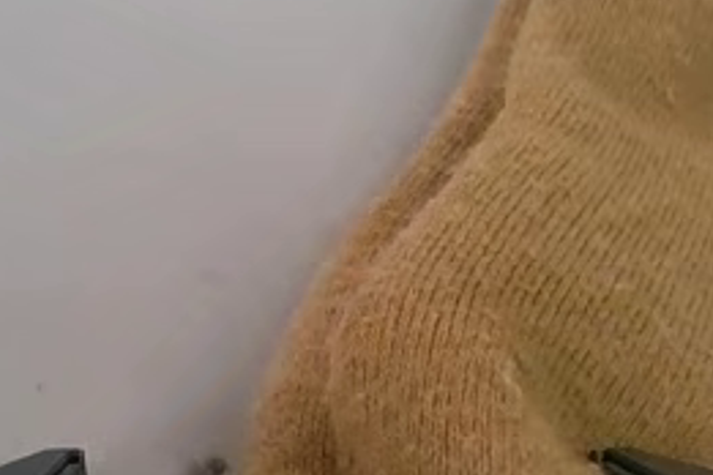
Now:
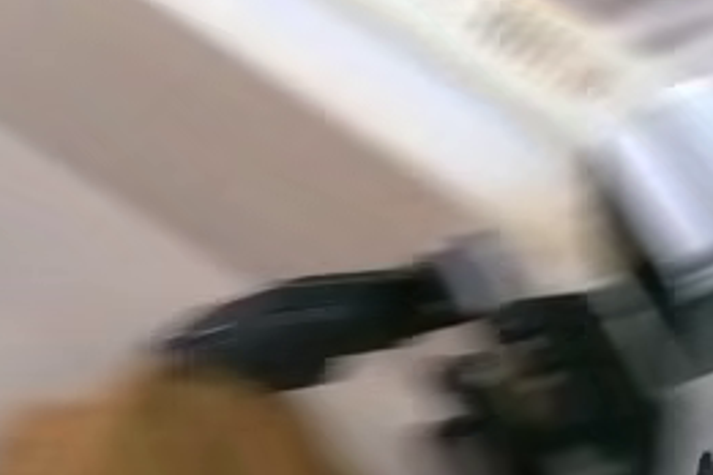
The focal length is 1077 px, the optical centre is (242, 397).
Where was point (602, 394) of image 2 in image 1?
out of view
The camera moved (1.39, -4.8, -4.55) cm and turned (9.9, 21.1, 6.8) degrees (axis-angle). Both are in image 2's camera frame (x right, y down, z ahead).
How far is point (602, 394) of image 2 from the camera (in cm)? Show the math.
Match in image 1: out of view, so can't triangulate
Depth: about 22.6 cm
